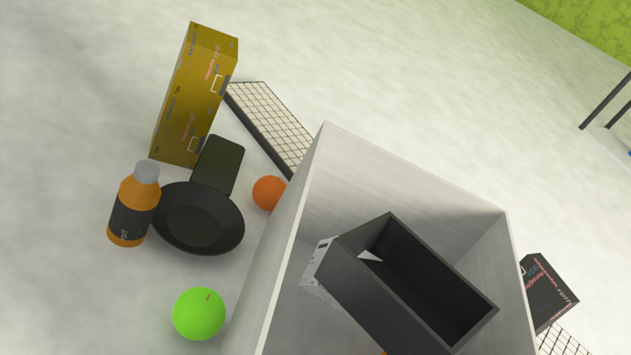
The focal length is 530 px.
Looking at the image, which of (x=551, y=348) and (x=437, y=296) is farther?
(x=551, y=348)

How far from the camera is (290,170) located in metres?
0.970

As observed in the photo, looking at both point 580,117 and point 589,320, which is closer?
point 589,320

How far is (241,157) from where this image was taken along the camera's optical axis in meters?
0.945

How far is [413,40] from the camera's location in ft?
6.127

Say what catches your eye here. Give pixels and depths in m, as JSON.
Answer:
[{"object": "bin", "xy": [410, 282], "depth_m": 0.653}, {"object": "phone", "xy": [218, 164], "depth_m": 0.903}, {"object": "plate", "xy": [198, 219], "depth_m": 0.796}, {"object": "box", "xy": [194, 95], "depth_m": 0.782}]

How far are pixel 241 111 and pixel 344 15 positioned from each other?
0.845 metres

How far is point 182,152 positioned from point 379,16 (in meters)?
1.258

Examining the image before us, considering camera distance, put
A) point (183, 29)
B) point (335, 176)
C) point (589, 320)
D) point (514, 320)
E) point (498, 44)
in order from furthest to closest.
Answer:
point (498, 44)
point (183, 29)
point (589, 320)
point (335, 176)
point (514, 320)

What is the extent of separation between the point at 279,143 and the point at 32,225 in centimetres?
46.5

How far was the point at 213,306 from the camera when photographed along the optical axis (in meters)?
0.631

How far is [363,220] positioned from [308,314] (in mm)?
167

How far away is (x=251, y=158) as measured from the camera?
3.176 feet

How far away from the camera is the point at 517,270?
673 millimetres

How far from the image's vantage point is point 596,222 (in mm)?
1426

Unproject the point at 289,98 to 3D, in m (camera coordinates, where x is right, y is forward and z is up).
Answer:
(-0.058, 1.190, 0.178)

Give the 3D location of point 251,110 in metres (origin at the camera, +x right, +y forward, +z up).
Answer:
(-0.128, 1.053, 0.132)

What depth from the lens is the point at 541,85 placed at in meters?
2.166
